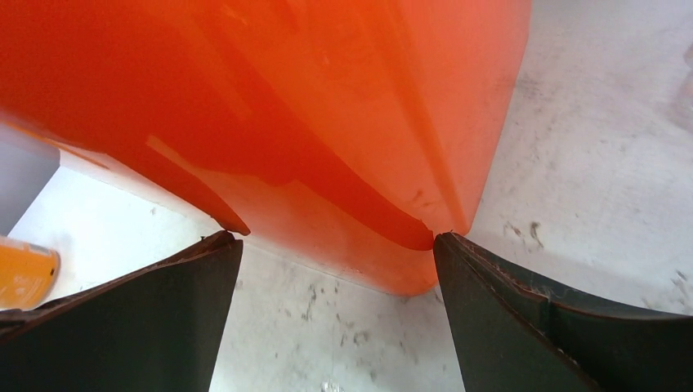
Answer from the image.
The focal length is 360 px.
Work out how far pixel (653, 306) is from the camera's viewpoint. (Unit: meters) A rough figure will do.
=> 0.15 m.
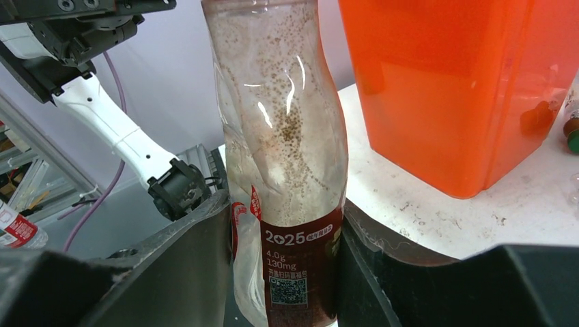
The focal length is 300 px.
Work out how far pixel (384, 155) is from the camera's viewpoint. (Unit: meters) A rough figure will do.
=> 0.58 m.
